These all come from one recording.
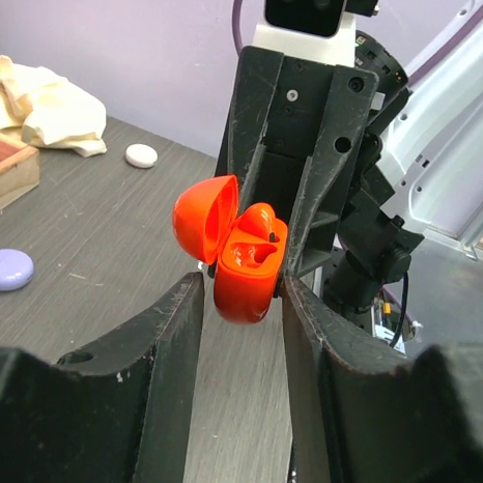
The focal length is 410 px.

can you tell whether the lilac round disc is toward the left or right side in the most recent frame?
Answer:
left
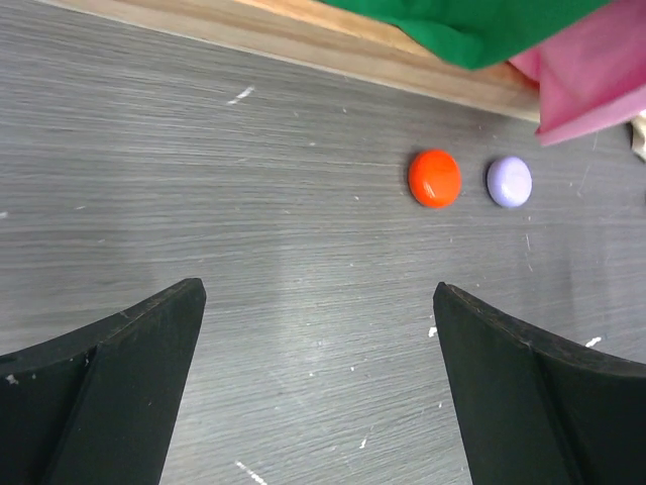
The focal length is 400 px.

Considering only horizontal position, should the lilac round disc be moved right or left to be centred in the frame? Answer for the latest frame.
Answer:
left
